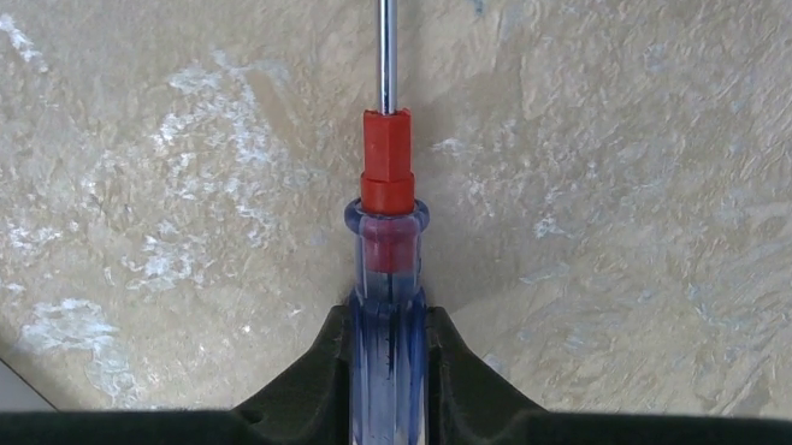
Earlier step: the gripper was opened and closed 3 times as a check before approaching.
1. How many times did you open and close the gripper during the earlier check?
3 times
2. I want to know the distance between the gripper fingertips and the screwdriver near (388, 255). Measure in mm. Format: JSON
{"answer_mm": 29}
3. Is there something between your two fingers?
Yes, there is a tool handle between my fingers.
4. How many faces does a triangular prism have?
A triangular prism has five faces.
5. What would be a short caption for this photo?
Gripper at a screwdriver's handle
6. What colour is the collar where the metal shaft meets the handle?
The collar is red.
